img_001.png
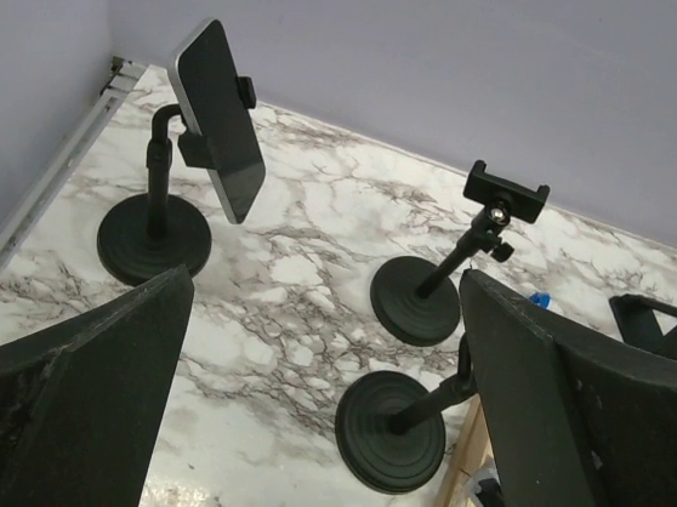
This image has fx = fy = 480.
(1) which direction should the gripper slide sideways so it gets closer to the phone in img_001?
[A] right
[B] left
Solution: B
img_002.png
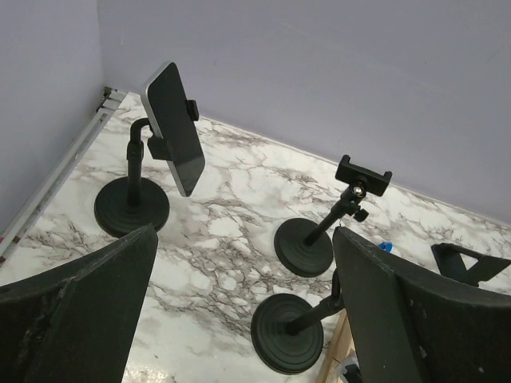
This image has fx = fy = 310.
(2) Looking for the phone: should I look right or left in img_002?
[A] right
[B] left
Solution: B
